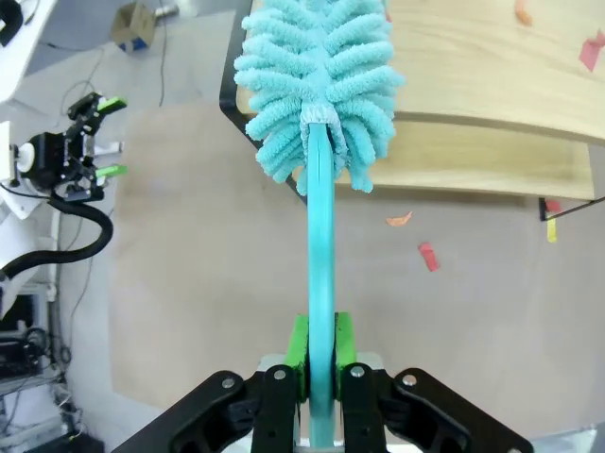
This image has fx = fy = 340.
Distance of the teal duster handle at (319, 269) from the lens? Answer in a sentence. Answer: Relative to the camera, the teal duster handle at (319, 269) sits at a depth of 4.7 inches.
Report the depth value at the surface at (254, 80). Tell me briefly. Answer: The depth of the surface at (254, 80) is 4.6 inches.
closer to camera: the surface at (440, 291) or the surface at (91, 396)? Answer in a sentence. Answer: Of the two, the surface at (440, 291) and the surface at (91, 396), the one nearest the camera is the surface at (440, 291).
Which would the camera see as farther away: the surface at (72, 50) or the surface at (496, 86)? Answer in a sentence. Answer: Comparing the surface at (72, 50) with the surface at (496, 86), the object at greater depth is the surface at (72, 50).
How far is the surface at (330, 183) from me, looking through this camera? Tell me briefly. Answer: The depth at the surface at (330, 183) is 4.7 inches.
From this vantage point, how far off is the surface at (440, 106)? Answer in a sentence. Answer: In this image, the depth of the surface at (440, 106) is roughly 7.6 inches.
